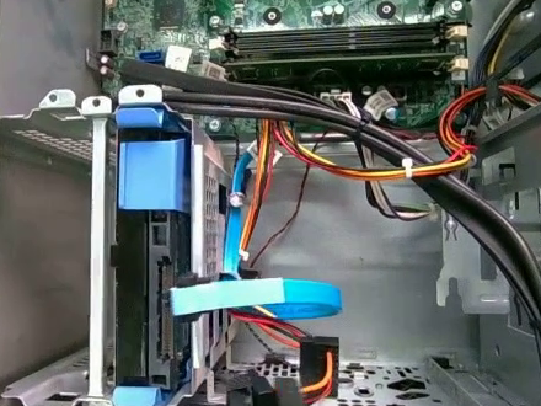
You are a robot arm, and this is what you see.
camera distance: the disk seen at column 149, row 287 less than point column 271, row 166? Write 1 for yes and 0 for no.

1

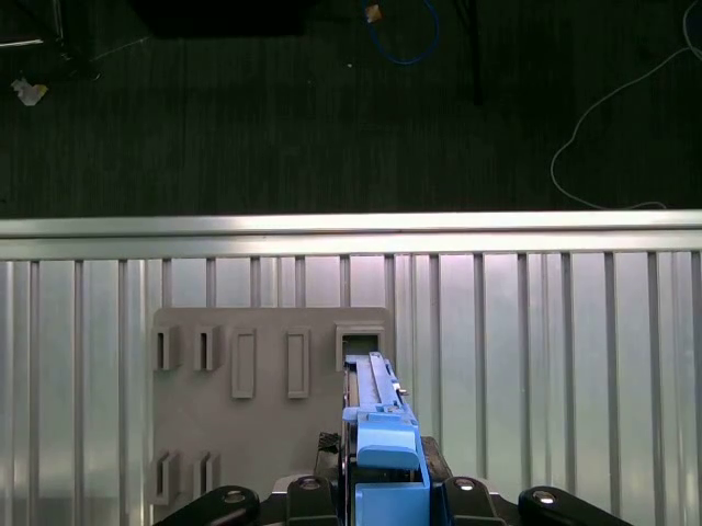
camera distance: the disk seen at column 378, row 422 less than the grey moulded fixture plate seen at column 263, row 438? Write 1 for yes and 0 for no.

1

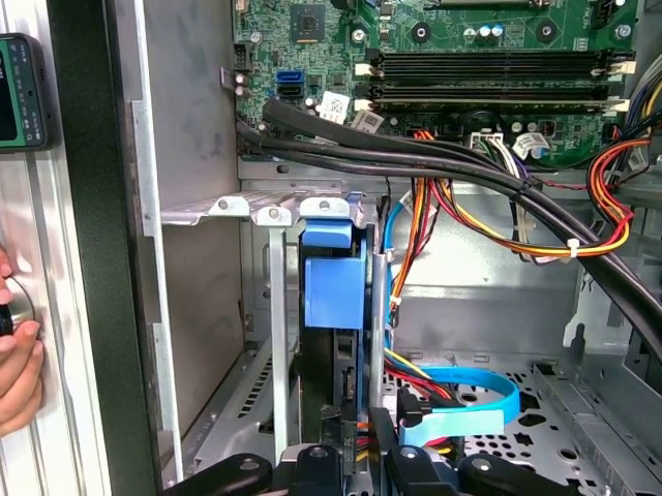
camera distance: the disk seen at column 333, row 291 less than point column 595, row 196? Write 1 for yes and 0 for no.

1

